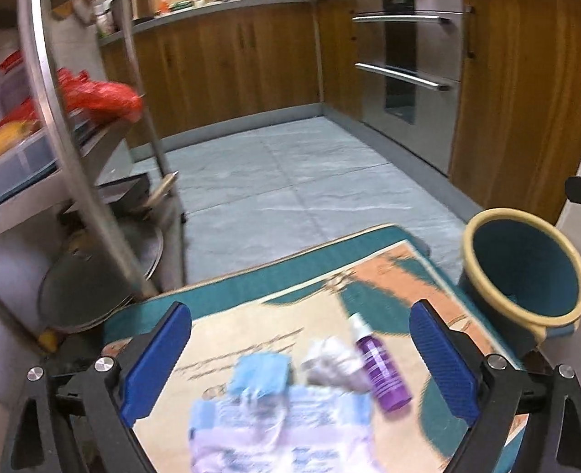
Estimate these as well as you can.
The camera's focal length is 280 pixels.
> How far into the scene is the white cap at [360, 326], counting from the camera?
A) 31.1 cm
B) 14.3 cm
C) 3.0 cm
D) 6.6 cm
A
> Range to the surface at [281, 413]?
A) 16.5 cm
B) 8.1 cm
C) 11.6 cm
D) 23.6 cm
D
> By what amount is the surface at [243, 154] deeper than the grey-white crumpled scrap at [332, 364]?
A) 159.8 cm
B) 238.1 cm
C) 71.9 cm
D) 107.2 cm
D
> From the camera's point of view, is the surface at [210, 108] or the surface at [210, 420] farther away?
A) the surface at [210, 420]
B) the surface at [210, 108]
B
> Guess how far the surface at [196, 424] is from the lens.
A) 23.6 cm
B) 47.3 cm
A
